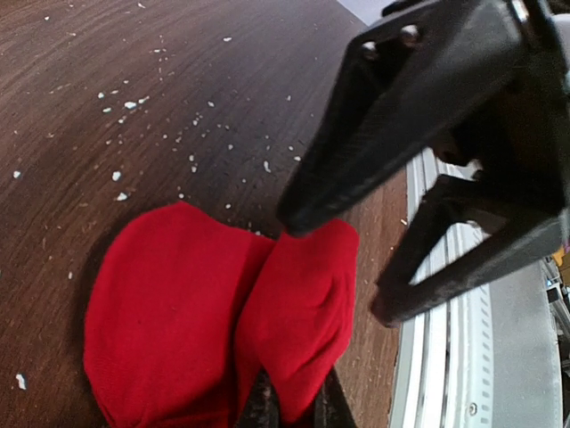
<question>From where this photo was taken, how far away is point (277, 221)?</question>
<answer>141 mm</answer>
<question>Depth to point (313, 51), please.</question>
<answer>253 mm</answer>
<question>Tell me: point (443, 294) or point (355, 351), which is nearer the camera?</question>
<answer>point (443, 294)</answer>
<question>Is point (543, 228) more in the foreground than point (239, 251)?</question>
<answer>yep</answer>
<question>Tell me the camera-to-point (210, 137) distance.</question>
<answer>139 mm</answer>
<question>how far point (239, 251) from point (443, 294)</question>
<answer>75 mm</answer>
